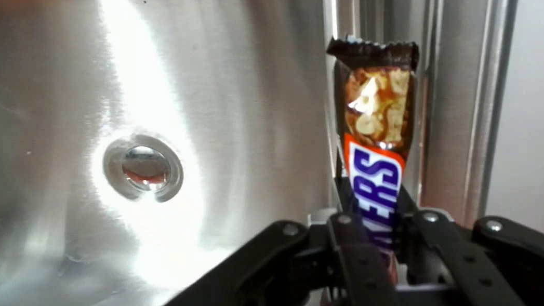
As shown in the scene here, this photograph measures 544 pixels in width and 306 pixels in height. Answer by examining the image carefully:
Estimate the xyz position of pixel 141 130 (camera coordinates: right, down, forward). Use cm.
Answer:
(-10.7, -1.9, 32.2)

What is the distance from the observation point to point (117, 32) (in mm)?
292

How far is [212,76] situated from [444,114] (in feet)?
0.584

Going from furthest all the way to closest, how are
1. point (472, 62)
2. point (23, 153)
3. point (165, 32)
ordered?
point (23, 153), point (165, 32), point (472, 62)

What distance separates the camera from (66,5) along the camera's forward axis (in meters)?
0.289

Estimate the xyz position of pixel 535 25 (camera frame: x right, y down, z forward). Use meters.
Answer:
(0.139, -0.067, 0.195)

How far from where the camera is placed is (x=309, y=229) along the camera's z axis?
0.126 metres

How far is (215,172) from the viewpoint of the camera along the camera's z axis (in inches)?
12.96

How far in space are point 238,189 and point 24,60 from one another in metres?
0.193

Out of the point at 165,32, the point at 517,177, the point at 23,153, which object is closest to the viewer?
the point at 517,177

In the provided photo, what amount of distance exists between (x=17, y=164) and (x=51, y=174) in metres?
0.029

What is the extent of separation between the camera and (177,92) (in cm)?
30.5

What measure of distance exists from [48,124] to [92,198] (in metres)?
0.073

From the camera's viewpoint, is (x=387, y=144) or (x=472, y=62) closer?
(x=387, y=144)

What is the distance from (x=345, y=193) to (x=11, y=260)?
0.381 meters

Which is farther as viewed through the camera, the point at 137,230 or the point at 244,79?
the point at 137,230

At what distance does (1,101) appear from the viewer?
0.325 meters

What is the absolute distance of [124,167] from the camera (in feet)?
1.108

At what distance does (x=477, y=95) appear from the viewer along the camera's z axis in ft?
0.561

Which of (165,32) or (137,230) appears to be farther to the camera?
(137,230)

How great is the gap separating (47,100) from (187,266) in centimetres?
18.9

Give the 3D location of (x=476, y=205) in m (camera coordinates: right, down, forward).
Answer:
(0.106, 0.027, 0.191)

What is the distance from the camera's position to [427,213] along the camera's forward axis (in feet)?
0.414
